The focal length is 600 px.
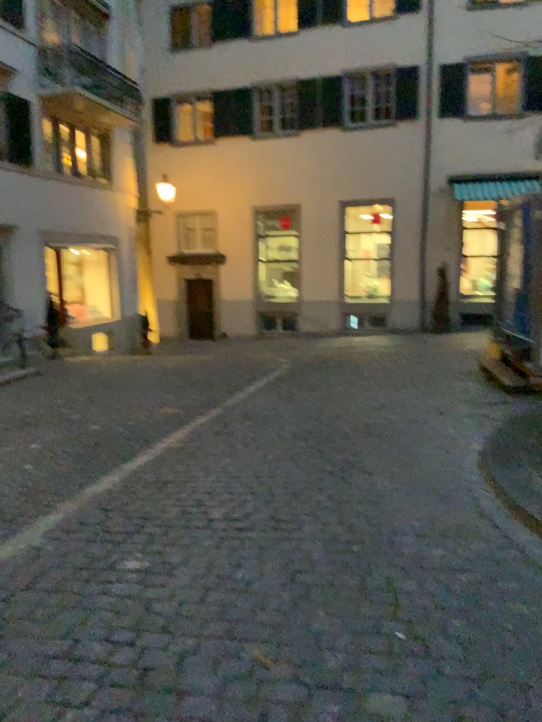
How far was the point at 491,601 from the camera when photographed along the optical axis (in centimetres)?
260

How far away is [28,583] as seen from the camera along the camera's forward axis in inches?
113

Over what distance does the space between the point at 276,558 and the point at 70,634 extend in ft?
3.45

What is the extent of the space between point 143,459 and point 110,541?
162 cm

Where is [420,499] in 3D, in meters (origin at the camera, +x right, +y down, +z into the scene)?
(0.95, 0.92, 3.79)

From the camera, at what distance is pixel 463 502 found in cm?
370

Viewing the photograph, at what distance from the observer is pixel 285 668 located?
2.16m

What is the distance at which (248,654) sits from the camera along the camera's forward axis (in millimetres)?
2248

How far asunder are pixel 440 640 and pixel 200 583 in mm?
1095

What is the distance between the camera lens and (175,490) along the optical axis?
4.13 meters

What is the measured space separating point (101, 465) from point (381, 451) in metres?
2.24

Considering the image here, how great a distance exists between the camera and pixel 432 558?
118 inches

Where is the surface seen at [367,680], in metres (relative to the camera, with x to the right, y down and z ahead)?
(0.34, 1.14, 2.10)

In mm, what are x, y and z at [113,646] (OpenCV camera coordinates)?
(-608, 1136, 2332)

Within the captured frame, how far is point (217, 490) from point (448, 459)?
1.76 metres

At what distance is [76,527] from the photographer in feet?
11.6

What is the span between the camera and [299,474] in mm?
4395
